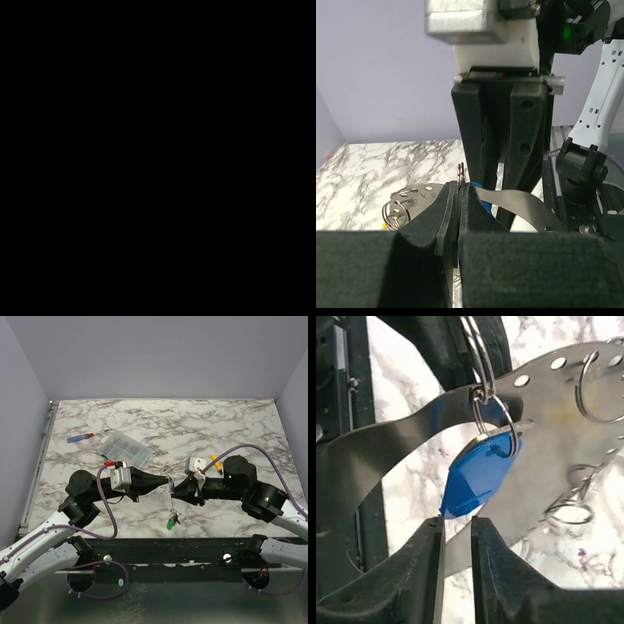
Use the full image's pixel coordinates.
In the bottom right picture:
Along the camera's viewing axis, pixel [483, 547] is 10.5cm out.
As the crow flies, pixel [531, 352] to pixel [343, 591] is 50.5cm.
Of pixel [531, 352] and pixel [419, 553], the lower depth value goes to pixel [419, 553].
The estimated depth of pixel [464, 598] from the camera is 38.7cm.
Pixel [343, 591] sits 7.8cm from the camera.
